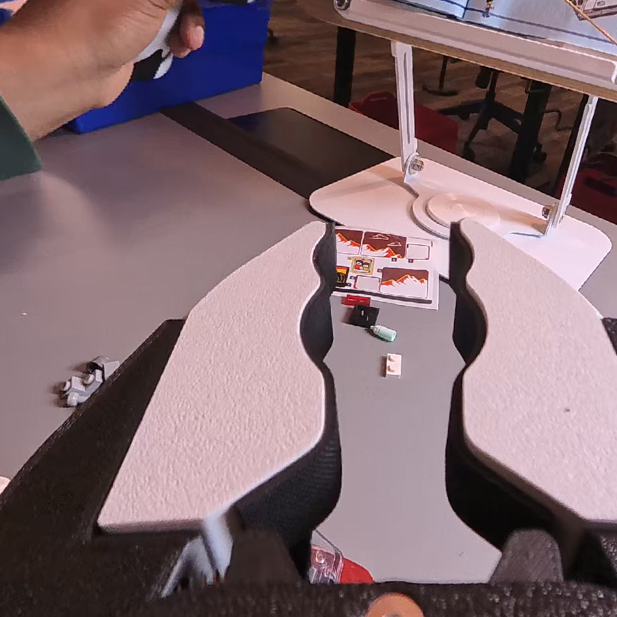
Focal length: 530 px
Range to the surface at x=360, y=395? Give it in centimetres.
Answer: 28.3
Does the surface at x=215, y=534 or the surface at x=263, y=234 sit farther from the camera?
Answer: surface at x=263, y=234
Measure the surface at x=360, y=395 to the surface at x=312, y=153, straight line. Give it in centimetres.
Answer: 31.6
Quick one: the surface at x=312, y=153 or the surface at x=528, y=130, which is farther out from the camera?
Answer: surface at x=528, y=130
